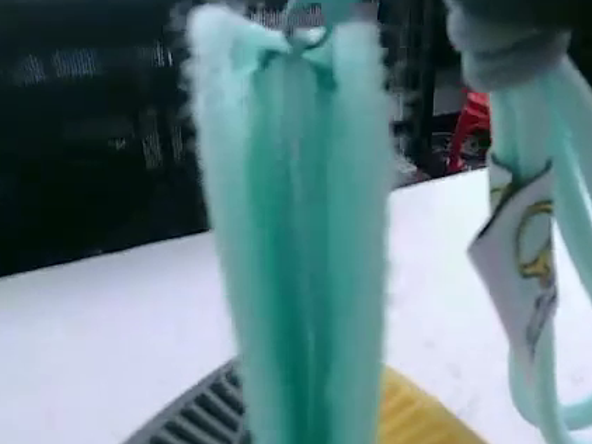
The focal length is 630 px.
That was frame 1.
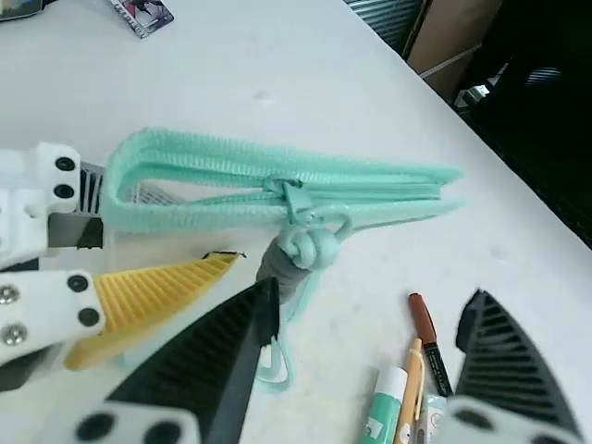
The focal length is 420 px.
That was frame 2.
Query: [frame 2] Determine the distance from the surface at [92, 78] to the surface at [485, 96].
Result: 0.529m
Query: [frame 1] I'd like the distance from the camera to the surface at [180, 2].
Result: 0.505m
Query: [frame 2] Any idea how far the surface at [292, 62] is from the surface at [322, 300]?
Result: 0.266m
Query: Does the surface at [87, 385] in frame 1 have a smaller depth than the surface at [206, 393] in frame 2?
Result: no
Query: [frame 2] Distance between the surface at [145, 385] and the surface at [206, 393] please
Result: 0.012m
